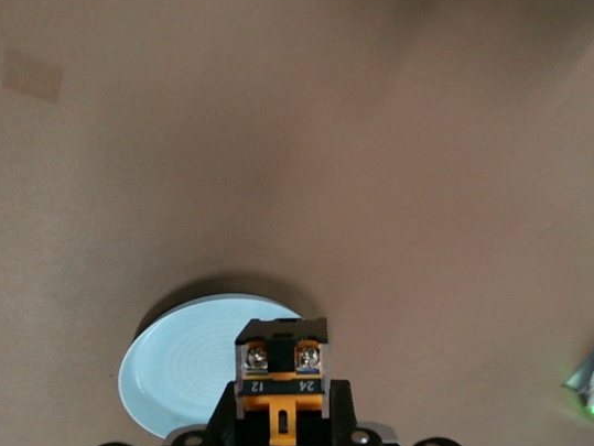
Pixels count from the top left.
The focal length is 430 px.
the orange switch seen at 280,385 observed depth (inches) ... 5.5
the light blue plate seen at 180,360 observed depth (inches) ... 15.4
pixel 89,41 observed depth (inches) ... 10.6
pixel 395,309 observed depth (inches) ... 16.4
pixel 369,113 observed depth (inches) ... 12.7
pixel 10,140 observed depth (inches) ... 11.2
